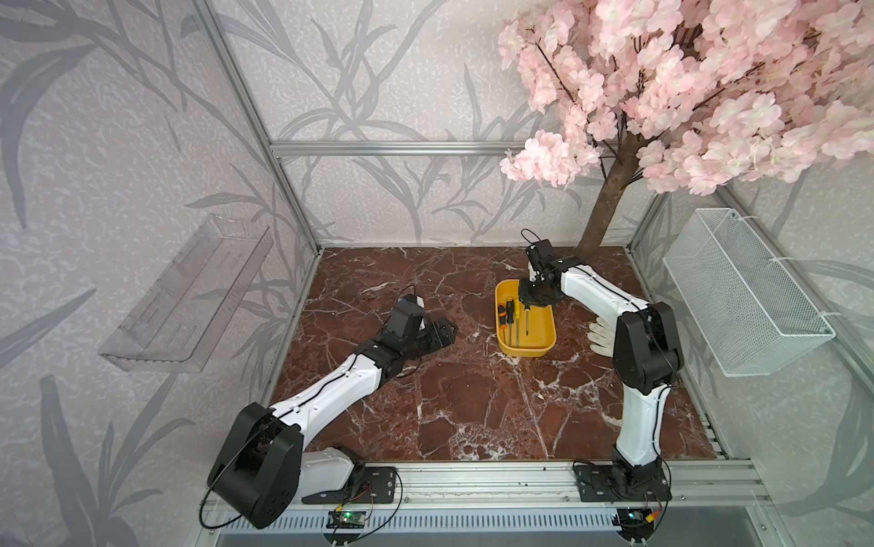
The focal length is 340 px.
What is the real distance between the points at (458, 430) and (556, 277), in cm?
44.6
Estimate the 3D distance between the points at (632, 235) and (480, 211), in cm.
57.3
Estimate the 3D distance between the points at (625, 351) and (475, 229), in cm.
76.5
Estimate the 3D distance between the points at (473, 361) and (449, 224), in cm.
50.2
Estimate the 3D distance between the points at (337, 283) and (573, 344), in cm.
77.6
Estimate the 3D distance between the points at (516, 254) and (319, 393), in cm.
86.7
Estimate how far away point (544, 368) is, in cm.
93.2
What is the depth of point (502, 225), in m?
1.21
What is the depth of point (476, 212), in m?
1.16
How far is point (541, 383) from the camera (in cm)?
90.6
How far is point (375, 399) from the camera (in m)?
0.88
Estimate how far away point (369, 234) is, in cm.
123.4
